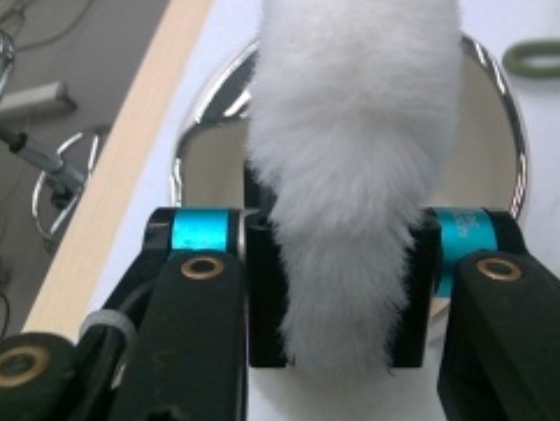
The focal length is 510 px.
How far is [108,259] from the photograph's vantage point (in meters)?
0.339

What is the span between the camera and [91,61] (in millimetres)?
1659

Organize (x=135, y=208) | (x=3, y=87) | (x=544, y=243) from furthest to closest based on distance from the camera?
(x=3, y=87) → (x=135, y=208) → (x=544, y=243)

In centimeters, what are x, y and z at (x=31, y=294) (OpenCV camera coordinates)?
(-63.6, 21.3, 129.3)

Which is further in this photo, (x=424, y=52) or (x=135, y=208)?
(x=135, y=208)

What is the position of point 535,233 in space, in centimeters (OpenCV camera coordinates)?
(11.5, 1.0, 22.8)

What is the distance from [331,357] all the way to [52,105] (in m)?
1.713

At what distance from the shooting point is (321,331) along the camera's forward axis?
0.283ft

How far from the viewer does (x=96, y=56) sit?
5.459 feet

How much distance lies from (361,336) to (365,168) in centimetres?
3.1

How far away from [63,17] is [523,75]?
2.001 m

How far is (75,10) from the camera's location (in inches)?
73.71

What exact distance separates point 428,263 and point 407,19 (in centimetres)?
3.8

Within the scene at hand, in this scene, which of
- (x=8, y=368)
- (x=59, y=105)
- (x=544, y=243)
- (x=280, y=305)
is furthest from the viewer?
(x=59, y=105)

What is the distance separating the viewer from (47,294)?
0.364 meters

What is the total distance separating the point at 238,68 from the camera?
18.1 cm

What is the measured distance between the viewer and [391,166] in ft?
0.236

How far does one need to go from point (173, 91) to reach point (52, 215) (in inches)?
43.81

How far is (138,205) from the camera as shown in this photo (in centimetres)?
34.7

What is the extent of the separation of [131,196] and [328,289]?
303 millimetres

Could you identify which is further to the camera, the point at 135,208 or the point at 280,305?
the point at 135,208

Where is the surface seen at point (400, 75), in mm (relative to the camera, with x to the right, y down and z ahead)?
(17, -19, 71)

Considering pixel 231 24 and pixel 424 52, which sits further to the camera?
pixel 231 24
